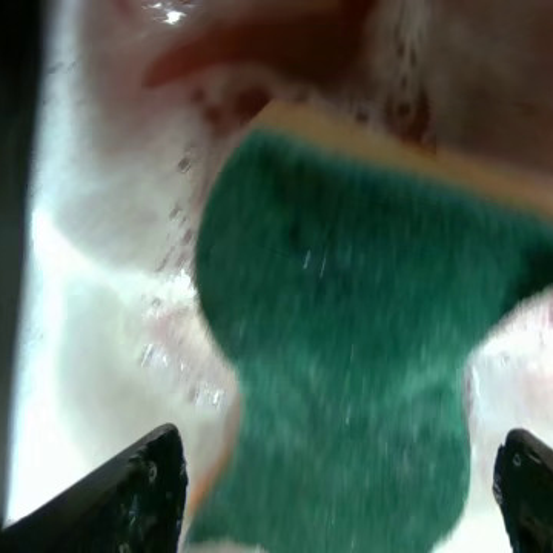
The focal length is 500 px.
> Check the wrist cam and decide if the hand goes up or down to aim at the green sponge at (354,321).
up
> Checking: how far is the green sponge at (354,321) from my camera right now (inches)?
4.5
